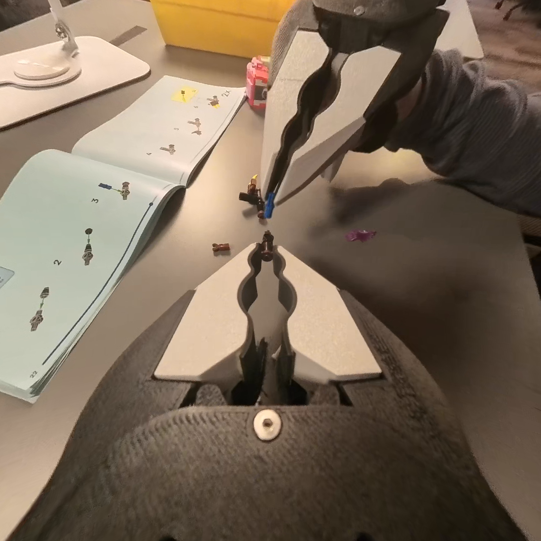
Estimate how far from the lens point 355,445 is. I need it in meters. Approximately 0.047 meters.
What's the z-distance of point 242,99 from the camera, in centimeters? Approximately 30.3 centimeters.
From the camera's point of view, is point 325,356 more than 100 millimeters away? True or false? False.
